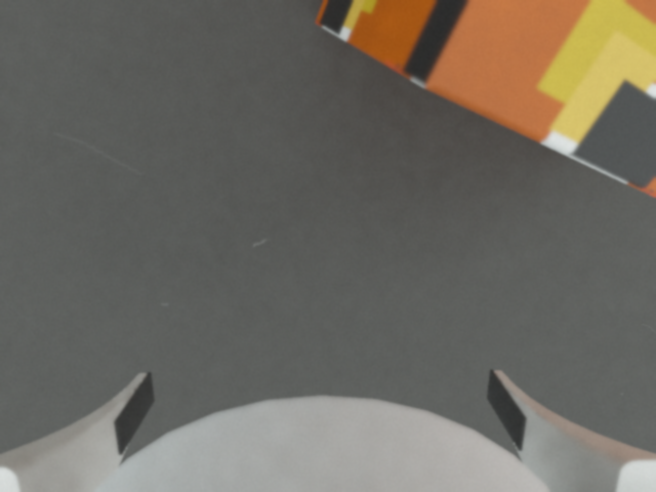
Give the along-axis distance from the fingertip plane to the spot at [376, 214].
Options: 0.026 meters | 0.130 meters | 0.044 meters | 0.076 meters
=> 0.044 meters
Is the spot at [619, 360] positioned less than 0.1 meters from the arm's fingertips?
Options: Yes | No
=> No
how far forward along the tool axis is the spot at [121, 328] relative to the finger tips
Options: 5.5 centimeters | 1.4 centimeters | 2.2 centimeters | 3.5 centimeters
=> 3.5 centimeters
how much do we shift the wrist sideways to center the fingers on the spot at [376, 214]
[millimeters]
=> right 19 millimeters
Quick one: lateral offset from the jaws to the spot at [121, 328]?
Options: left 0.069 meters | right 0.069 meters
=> left 0.069 meters
